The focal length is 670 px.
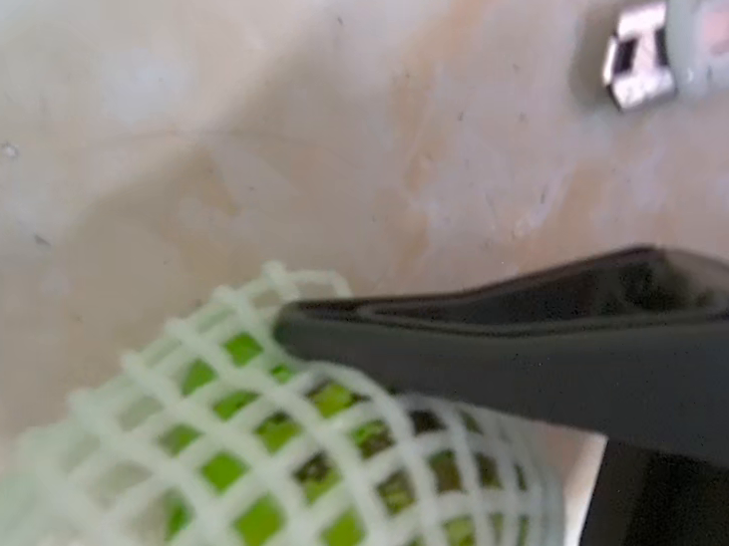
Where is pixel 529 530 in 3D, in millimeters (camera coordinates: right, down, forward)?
(27, 40, 105)

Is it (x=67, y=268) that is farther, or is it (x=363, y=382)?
(x=67, y=268)

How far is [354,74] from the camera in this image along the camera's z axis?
0.149 metres

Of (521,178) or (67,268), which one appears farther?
(521,178)

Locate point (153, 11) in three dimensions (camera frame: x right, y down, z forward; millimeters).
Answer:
(-38, -43, 134)

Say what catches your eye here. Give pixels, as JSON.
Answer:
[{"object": "foam net", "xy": [145, 460]}]

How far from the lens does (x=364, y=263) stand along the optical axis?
0.153m

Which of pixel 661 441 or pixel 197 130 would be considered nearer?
pixel 661 441

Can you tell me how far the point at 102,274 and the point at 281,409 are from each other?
54 millimetres

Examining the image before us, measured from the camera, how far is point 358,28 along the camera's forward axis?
5.84 inches

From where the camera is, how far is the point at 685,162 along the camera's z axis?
0.183m

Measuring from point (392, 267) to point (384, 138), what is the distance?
26 millimetres

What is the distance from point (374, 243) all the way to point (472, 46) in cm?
4.6

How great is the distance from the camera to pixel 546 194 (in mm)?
168

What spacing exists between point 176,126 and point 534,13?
3.31 inches

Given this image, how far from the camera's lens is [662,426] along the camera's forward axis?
0.295ft

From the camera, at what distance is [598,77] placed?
0.171 metres

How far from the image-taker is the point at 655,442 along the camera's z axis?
0.090 m
